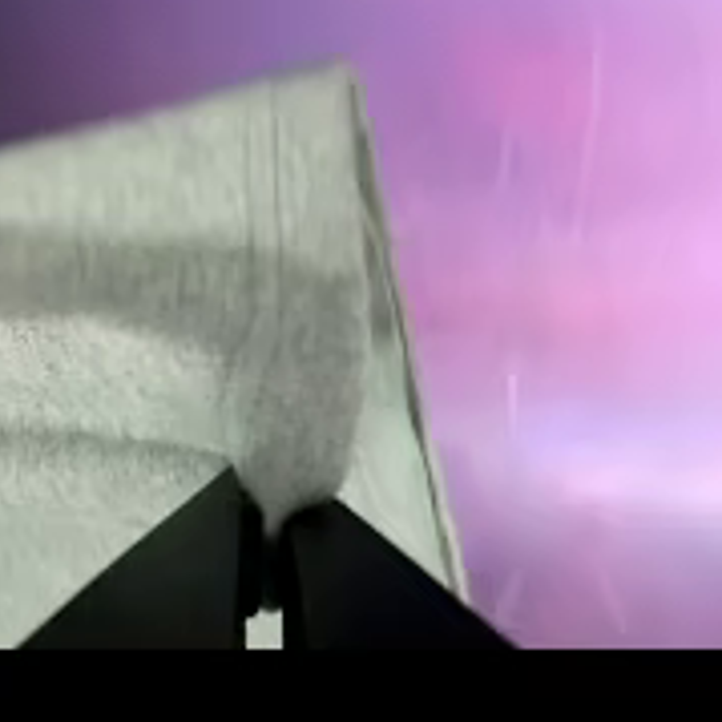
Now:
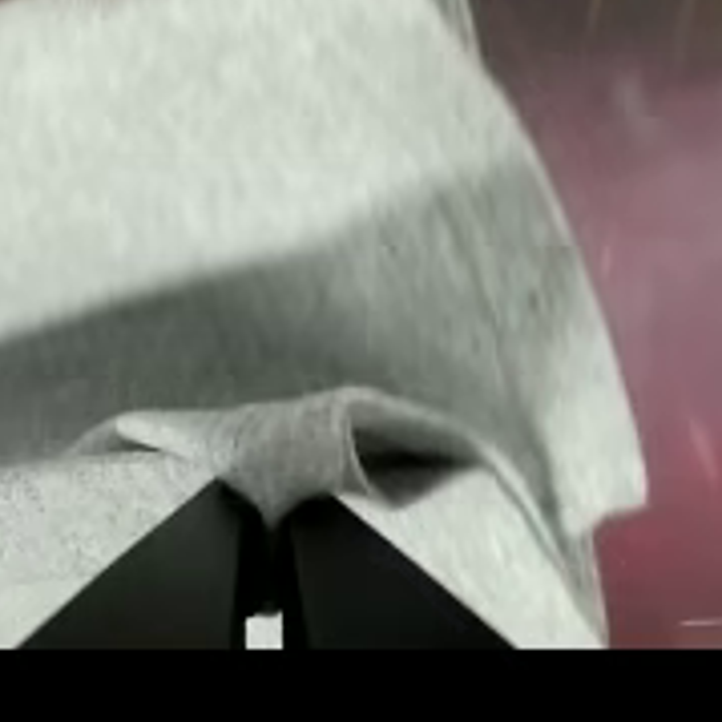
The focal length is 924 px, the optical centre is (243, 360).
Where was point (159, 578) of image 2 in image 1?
on the gripper
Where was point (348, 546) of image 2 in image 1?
on the gripper
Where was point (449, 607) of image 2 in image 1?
on the gripper
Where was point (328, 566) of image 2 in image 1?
on the gripper
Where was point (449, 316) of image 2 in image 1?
out of view
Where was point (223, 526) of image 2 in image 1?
on the gripper
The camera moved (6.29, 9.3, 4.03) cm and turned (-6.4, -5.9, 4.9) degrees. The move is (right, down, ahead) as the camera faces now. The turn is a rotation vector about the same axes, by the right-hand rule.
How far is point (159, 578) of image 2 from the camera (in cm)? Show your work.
Same point in image 1: it moves with the camera, so can't triangulate
Depth by eye ≈ 11.4 cm
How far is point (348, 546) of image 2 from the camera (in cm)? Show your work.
Same point in image 1: it moves with the camera, so can't triangulate
Depth by eye ≈ 12.6 cm
